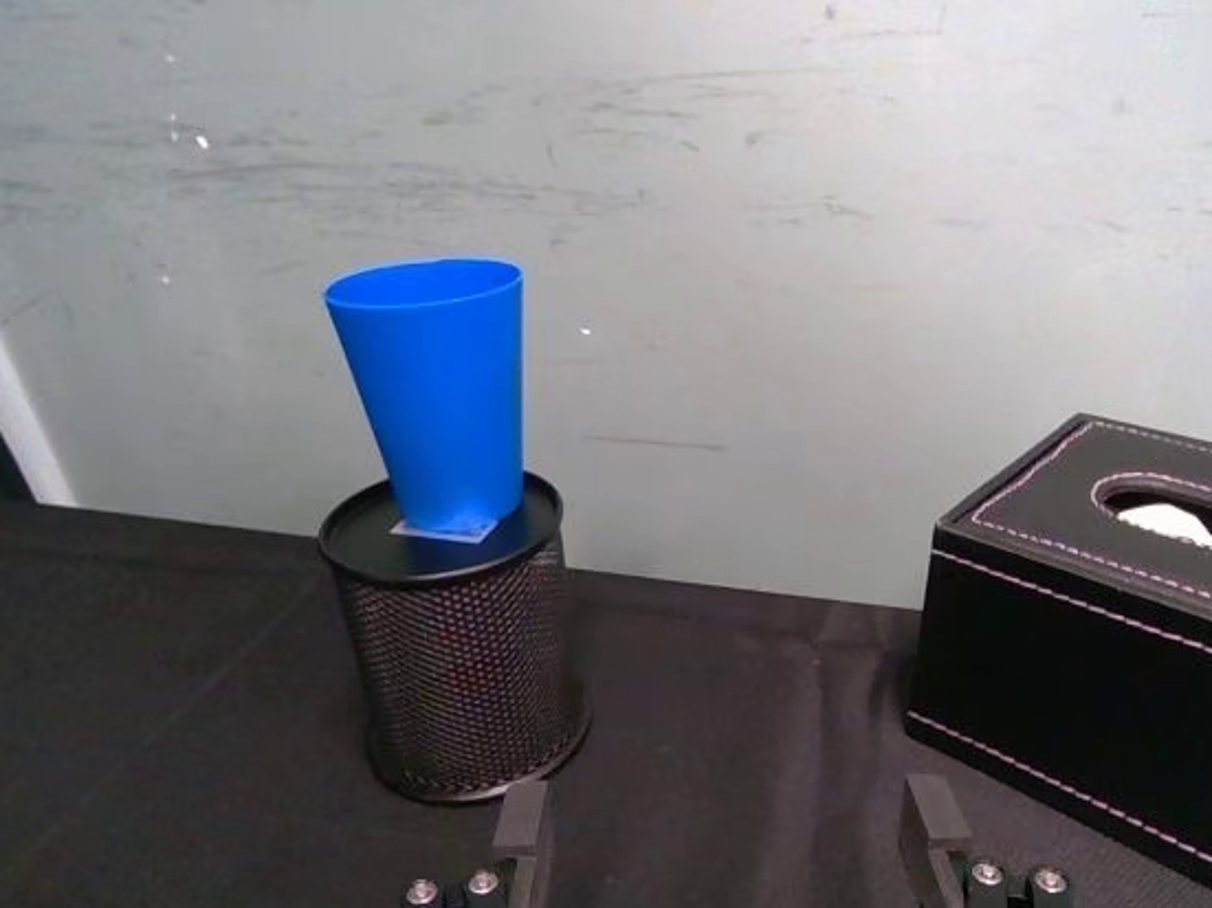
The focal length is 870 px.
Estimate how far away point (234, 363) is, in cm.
80.1
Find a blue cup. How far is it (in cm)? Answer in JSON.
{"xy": [427, 328], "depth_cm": 25.4}
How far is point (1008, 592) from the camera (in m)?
0.278
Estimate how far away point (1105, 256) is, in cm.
54.4
